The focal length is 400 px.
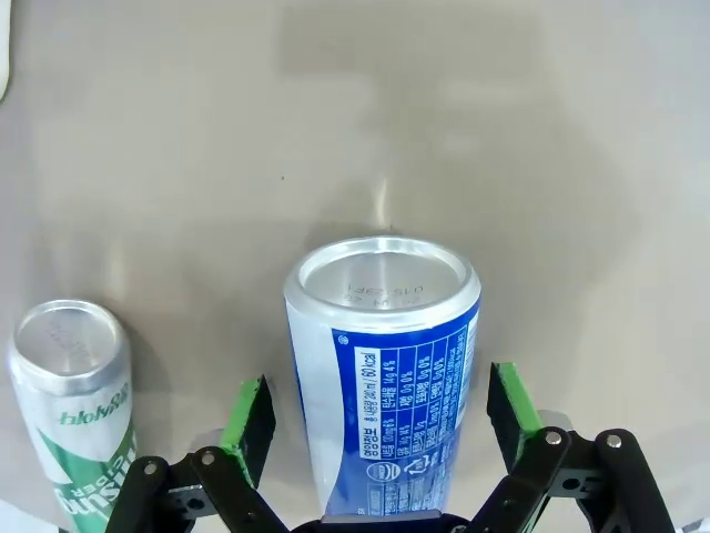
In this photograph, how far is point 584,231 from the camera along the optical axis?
12.5 cm

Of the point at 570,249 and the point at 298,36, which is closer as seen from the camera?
the point at 298,36

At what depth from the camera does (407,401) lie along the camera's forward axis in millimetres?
94

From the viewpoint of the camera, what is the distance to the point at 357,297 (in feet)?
0.310

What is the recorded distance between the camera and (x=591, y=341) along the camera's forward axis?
14.4cm

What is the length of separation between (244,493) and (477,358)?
100mm

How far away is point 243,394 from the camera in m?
0.127

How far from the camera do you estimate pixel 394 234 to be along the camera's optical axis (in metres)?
0.128

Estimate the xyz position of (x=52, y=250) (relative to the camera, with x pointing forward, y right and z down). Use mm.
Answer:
(132, -125, -9)

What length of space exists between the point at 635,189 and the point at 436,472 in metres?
0.119

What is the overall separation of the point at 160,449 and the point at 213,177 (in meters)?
0.146

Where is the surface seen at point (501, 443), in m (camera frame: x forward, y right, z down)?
(0.118, 0.048, 0.056)

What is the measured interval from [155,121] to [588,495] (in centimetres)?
17.2

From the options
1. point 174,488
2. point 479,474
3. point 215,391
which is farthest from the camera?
point 479,474

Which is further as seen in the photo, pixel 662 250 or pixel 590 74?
pixel 662 250

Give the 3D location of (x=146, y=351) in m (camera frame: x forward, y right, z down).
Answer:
(0.151, -0.088, 0.033)

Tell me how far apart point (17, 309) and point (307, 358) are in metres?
0.161

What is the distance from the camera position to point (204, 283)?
0.448 feet

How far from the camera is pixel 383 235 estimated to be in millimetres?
127

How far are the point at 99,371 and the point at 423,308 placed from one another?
107 mm

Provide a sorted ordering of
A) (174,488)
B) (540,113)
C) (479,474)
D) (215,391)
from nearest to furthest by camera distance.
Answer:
(174,488) < (540,113) < (215,391) < (479,474)

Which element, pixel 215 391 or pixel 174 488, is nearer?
pixel 174 488

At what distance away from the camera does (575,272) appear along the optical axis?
0.132 metres
